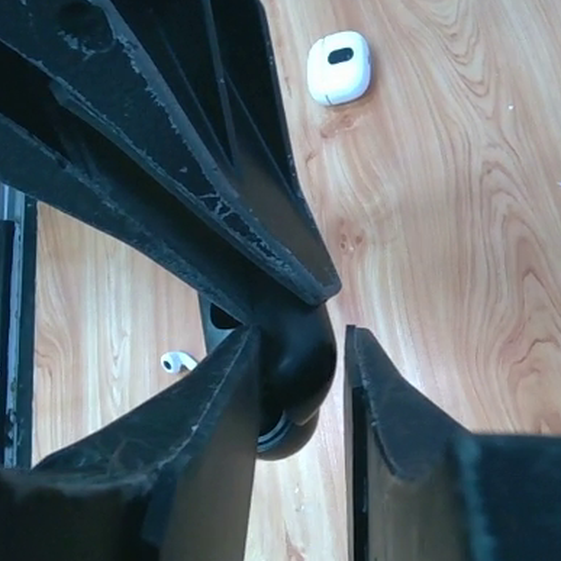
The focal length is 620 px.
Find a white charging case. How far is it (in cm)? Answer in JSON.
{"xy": [338, 61], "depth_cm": 44.4}
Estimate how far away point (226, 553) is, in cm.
10.1
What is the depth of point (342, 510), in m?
0.355
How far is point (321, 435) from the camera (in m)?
0.375
